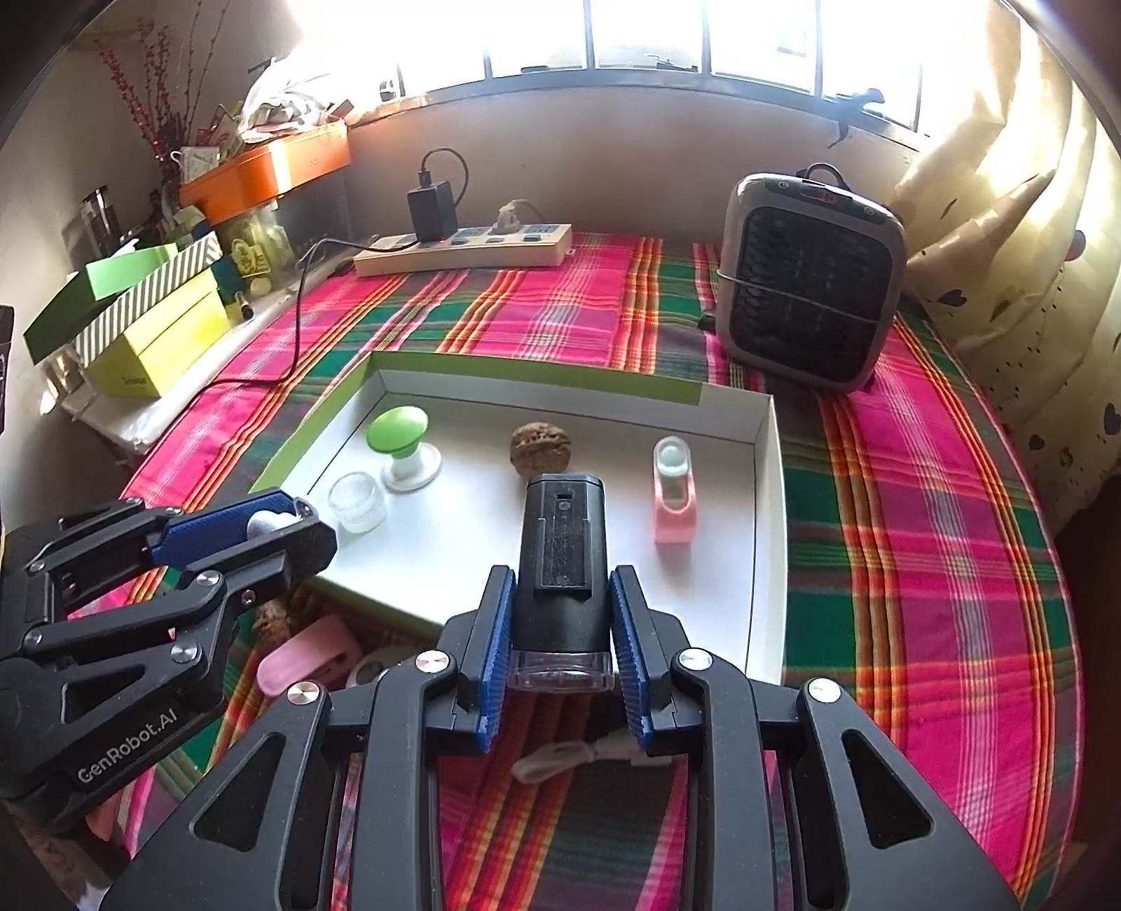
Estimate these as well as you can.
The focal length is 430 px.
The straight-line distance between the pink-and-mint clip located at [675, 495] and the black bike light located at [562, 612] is 9.6 centimeters.
